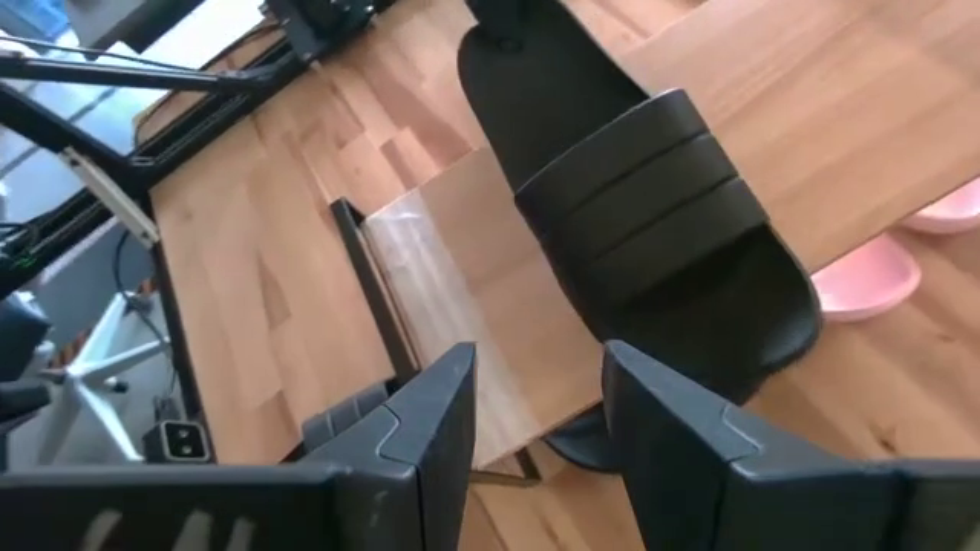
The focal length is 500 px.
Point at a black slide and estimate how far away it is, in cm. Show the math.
Position in the image: (682, 276)
Endpoints: (541, 242), (711, 133)
Span in pixels = √((711 - 541)² + (242 - 133)²) = 202 px
Real span ≈ 10.0 cm
Depth = focal length · real span / span in pixels = 500 · 10.0 / 202 = 24.8 cm
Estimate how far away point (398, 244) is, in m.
0.348
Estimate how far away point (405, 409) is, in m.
0.072
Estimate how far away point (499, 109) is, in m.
0.321
